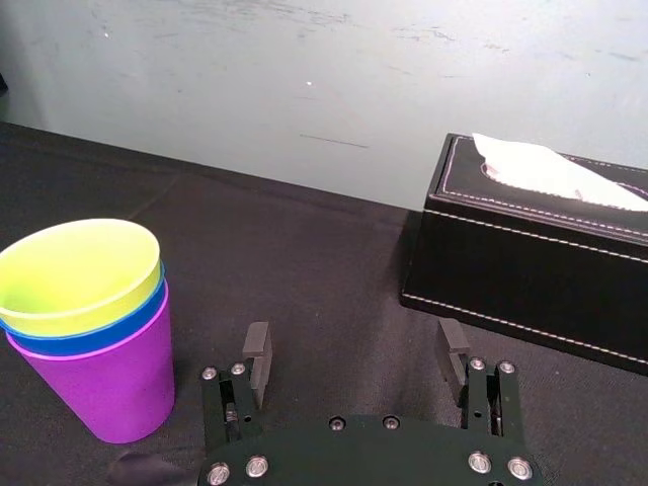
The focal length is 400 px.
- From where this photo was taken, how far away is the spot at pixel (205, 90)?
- about 71.8 centimetres
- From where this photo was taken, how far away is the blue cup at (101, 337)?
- about 15.1 centimetres
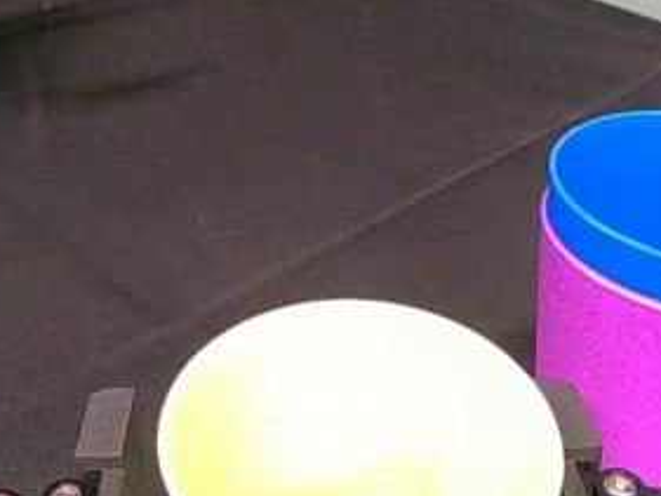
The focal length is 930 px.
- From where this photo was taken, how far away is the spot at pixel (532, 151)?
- about 38.8 centimetres
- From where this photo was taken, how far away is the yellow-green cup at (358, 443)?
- about 18.8 centimetres
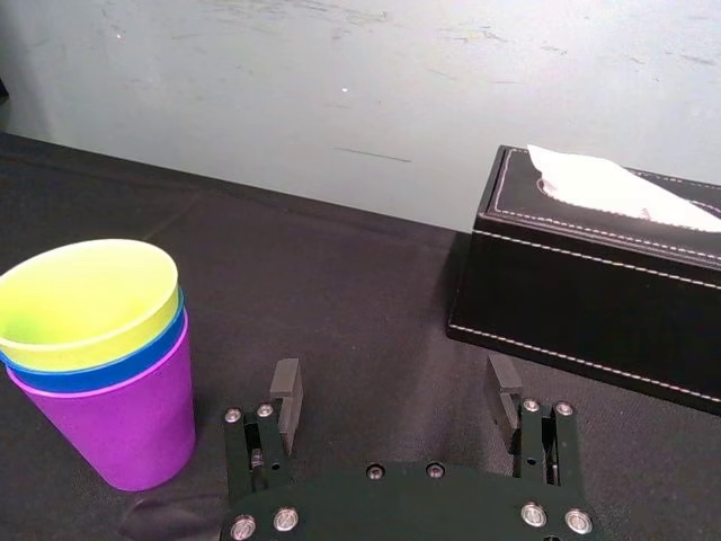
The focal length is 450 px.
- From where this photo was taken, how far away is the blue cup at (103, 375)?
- about 14.8 centimetres
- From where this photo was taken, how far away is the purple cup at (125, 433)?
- about 17.0 centimetres
